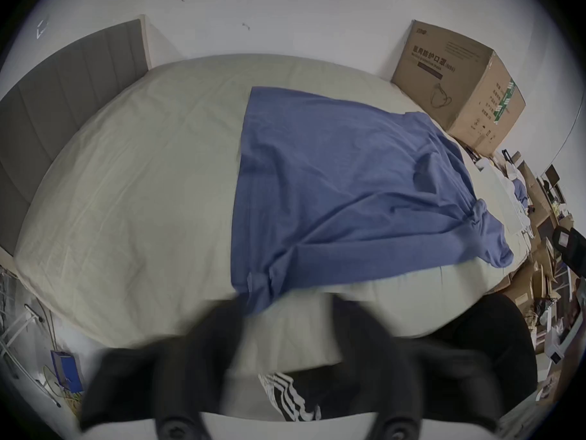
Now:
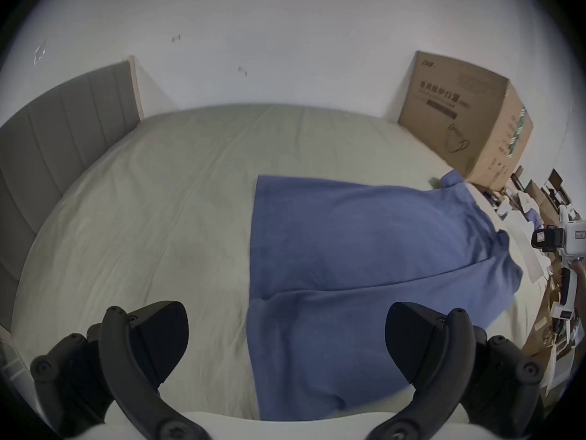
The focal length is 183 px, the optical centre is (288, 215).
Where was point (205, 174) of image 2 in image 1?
[213, 91]
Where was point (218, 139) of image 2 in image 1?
[223, 74]
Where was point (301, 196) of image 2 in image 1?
[286, 102]
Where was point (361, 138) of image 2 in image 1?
[346, 81]
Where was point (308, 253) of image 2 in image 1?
[286, 127]
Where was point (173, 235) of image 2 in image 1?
[188, 120]
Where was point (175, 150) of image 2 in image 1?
[187, 81]
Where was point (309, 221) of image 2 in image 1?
[289, 113]
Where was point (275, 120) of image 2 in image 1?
[272, 64]
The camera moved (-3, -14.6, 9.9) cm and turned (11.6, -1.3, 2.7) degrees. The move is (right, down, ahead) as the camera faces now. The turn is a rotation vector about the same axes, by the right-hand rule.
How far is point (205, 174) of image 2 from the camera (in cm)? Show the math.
Match in image 1: (213, 91)
Lens distortion: too large to triangulate
Depth ≈ 34.5 cm
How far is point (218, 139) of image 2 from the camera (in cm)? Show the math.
Match in image 1: (223, 74)
Lens distortion: too large to triangulate
Depth ≈ 46.8 cm
